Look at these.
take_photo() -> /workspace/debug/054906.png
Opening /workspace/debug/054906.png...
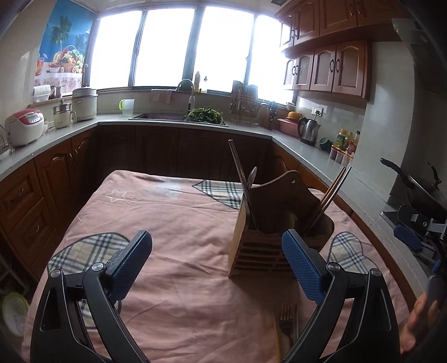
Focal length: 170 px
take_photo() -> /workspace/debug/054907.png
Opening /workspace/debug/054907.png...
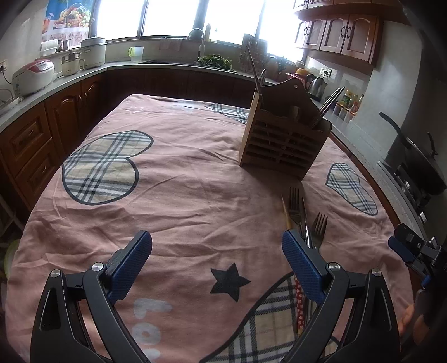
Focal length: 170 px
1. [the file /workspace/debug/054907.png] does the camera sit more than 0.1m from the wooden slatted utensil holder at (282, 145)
yes
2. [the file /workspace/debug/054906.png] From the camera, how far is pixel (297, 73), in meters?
about 1.24m
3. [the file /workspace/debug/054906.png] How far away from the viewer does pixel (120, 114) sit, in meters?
about 1.48m
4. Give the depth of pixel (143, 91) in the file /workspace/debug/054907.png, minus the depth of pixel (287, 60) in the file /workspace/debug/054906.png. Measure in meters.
-0.25m
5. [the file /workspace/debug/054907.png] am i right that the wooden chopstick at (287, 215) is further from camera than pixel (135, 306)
yes
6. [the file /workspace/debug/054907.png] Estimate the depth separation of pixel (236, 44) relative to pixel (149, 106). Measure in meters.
about 0.90m
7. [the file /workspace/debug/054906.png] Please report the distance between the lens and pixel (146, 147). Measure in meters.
about 1.24m
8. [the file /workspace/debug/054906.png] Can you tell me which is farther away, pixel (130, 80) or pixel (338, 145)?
pixel (130, 80)
